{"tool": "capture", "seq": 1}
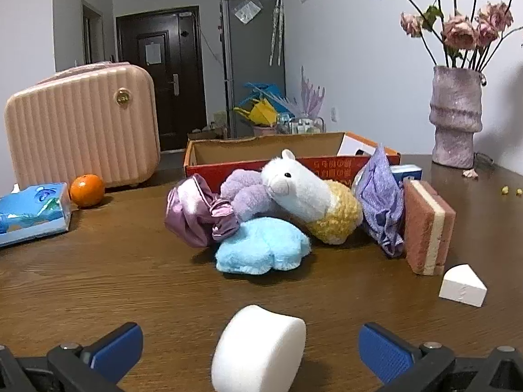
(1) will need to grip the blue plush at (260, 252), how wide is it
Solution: approx. 3.7 inches
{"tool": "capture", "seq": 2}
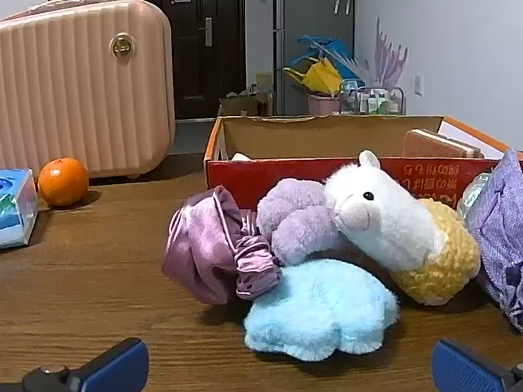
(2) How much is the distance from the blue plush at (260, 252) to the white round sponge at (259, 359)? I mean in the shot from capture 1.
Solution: approx. 6.2 inches
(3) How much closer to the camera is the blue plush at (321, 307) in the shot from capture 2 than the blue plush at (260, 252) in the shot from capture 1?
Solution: 2.3 inches
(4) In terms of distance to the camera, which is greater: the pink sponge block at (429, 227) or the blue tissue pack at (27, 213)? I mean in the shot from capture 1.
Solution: the blue tissue pack
